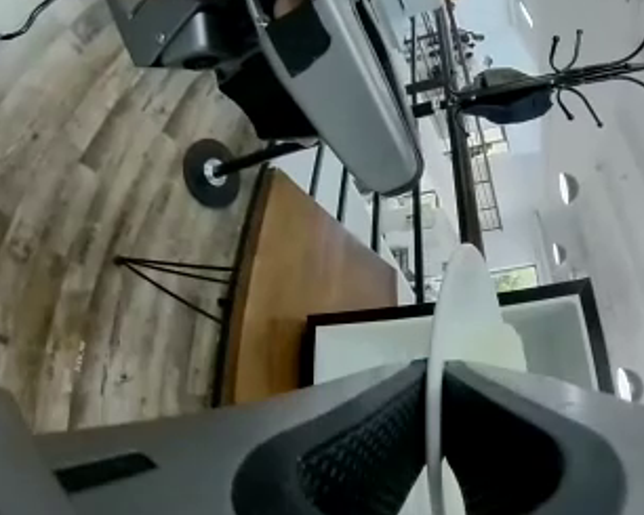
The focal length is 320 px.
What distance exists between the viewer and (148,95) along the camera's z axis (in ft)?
4.572

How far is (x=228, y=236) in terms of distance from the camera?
1790 millimetres

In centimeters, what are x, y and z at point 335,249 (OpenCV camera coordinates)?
(3.7, -2.3, 91.2)

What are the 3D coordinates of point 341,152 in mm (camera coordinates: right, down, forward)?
(7, -41, 122)

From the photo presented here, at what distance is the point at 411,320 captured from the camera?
1.889ft

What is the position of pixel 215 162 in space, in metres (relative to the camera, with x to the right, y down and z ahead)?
(-0.583, -0.482, 1.714)

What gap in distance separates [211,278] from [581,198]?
5530mm

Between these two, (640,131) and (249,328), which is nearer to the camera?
(249,328)

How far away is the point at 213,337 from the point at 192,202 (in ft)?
2.126

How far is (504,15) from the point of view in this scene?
3748 mm

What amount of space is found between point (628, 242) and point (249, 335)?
5.357 m

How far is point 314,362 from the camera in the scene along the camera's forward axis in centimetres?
66.6

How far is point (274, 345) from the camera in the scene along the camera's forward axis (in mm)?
658

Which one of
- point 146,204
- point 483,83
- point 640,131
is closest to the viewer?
point 483,83

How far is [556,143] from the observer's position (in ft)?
13.436

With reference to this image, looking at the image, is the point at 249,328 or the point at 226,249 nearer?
the point at 249,328

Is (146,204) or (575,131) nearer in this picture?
(146,204)

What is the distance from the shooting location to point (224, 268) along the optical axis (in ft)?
5.615

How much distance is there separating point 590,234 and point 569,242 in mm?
415

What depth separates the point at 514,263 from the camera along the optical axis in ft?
15.960

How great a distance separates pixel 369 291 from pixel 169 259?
94.4 centimetres

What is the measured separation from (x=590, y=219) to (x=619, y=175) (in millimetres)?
1053

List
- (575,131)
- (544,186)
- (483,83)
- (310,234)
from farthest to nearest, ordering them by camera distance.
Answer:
1. (544,186)
2. (575,131)
3. (483,83)
4. (310,234)
